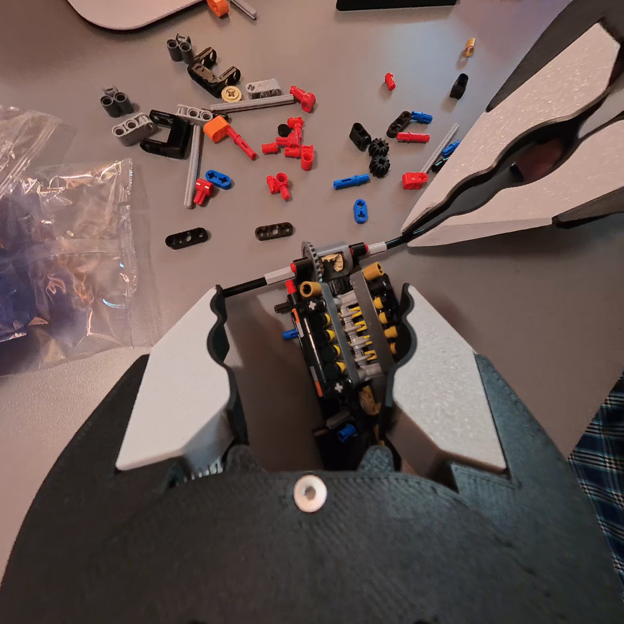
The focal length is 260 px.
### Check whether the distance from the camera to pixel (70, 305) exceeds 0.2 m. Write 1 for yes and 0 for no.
0

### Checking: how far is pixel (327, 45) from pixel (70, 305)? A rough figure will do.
About 0.24 m, straight-line.

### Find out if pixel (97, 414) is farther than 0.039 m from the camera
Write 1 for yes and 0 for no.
1

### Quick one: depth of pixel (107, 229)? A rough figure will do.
It's roughly 0.14 m from the lens.

